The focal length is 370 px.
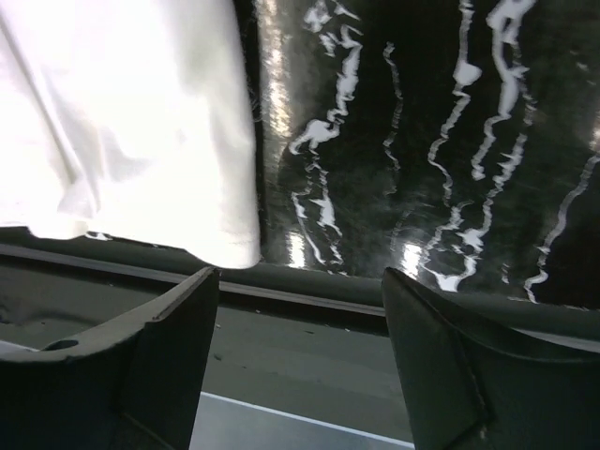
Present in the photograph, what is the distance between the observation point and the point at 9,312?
33.1 cm

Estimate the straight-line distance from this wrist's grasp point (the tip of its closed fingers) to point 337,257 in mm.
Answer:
42

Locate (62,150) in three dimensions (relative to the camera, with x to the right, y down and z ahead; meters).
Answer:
(-0.126, -0.041, 0.190)

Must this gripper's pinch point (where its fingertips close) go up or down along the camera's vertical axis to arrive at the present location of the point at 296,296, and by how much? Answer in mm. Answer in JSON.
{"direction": "down", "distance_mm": 21}

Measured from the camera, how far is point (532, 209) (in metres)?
0.144

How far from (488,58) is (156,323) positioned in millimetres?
127

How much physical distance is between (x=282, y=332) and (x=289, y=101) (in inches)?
5.87

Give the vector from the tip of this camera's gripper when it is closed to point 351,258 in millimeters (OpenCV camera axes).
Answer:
(26, -5, 36)

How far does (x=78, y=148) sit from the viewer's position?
172 mm

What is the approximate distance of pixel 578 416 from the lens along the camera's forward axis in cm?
5.0

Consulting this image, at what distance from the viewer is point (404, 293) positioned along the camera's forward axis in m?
0.122

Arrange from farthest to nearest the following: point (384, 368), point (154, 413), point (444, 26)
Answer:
point (384, 368) > point (444, 26) > point (154, 413)

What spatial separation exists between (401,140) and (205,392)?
27.7 cm

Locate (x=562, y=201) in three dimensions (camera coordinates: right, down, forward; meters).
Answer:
(0.098, -0.011, 0.138)

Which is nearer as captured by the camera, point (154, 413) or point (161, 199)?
point (154, 413)

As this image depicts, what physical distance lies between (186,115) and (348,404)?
222 millimetres

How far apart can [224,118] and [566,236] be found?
5.74 inches

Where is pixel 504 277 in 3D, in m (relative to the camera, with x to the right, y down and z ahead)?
(0.092, 0.022, 0.167)

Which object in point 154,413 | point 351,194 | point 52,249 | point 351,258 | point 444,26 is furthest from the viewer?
point 52,249

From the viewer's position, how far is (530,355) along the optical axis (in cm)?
6.3

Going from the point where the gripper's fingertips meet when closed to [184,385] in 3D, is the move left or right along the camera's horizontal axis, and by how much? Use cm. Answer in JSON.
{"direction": "left", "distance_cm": 3.4}

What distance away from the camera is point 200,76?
0.133 metres

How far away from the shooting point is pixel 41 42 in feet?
0.497

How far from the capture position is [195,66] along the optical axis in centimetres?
13.2

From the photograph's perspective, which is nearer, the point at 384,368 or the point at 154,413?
the point at 154,413

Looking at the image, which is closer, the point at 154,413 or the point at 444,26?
the point at 154,413

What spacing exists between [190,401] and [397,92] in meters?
0.125
